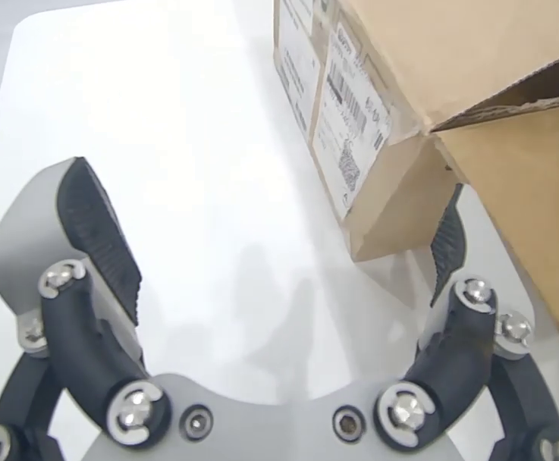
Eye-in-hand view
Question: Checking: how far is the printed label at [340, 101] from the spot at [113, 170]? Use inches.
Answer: 8.2

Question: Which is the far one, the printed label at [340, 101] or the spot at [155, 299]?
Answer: spot at [155, 299]

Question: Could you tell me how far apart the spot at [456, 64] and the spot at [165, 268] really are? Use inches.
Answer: 9.2

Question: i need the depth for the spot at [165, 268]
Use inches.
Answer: 11.0

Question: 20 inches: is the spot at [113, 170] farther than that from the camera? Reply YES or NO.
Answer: NO

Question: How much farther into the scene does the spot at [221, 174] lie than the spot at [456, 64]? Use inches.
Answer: 6.8

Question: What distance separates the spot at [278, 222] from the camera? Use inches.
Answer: 11.7

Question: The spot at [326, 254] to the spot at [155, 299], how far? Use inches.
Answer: 5.2

